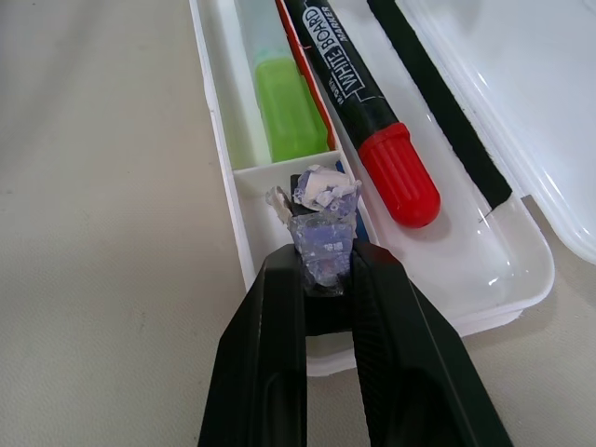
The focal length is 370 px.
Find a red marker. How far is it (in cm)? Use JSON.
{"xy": [389, 158], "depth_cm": 11.6}
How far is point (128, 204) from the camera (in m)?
0.130
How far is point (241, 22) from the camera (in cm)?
14.3
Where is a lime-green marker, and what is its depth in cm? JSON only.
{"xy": [294, 126], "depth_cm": 11.6}
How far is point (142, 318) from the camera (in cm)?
11.2
